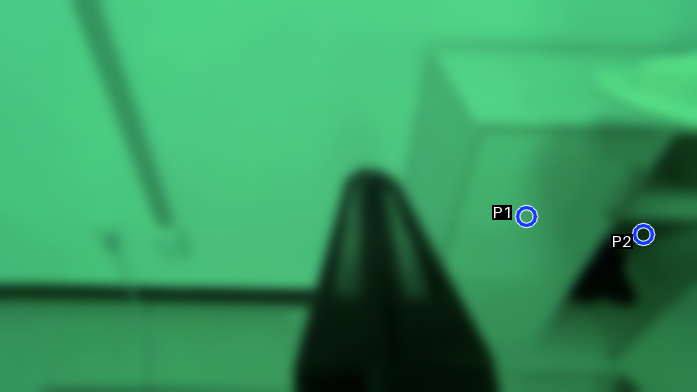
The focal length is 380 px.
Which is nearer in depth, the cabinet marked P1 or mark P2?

cabinet marked P1

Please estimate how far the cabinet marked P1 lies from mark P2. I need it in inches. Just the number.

18.3

